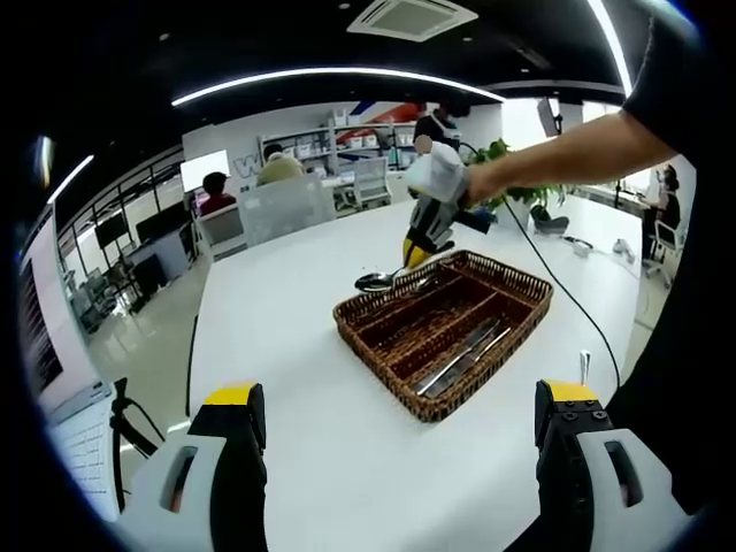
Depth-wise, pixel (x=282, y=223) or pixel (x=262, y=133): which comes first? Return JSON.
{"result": "pixel (x=282, y=223)"}
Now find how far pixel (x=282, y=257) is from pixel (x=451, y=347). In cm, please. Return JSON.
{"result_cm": 67.6}
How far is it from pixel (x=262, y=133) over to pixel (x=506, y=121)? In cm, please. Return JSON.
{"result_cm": 521.0}
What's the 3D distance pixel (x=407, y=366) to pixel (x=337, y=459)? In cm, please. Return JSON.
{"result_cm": 16.0}
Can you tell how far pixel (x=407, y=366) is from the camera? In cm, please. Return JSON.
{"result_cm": 32.4}
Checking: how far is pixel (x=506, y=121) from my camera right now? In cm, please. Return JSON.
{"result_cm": 410.7}
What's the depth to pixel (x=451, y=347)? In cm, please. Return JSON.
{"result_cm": 36.8}
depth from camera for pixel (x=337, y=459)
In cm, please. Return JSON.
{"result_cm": 22.8}
